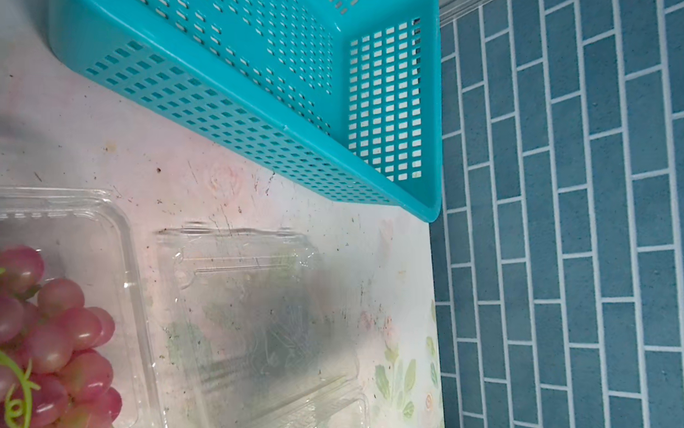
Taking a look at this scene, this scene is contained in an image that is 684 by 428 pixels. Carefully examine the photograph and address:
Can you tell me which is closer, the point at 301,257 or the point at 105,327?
the point at 105,327

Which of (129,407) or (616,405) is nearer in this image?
(129,407)

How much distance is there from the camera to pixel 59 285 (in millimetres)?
149

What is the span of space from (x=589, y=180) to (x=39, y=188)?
661 mm

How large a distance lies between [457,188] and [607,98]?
22.3 cm

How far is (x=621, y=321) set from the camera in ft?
1.842

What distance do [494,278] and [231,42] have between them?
53.9 centimetres

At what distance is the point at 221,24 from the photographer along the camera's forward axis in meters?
0.318

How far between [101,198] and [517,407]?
2.208 feet

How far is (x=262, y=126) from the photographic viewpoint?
0.238m

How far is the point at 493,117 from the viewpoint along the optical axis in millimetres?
683

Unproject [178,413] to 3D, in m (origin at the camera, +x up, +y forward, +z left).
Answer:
(-0.129, 0.227, 0.113)

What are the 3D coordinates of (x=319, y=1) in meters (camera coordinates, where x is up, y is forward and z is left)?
(0.212, 0.439, 0.030)

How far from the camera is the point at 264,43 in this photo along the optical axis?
1.183ft

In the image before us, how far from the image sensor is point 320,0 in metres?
0.439

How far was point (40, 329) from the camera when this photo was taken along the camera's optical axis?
0.129 meters

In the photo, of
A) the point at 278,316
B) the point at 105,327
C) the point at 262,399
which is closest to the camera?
the point at 105,327

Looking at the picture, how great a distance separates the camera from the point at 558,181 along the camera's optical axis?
0.620 meters

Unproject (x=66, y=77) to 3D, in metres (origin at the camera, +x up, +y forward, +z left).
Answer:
(0.074, 0.208, 0.162)

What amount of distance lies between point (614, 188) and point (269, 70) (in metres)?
0.507

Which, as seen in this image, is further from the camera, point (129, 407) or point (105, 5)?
point (129, 407)

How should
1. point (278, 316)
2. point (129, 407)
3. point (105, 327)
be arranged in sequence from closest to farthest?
point (105, 327), point (129, 407), point (278, 316)

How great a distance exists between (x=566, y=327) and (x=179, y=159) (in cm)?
59.9
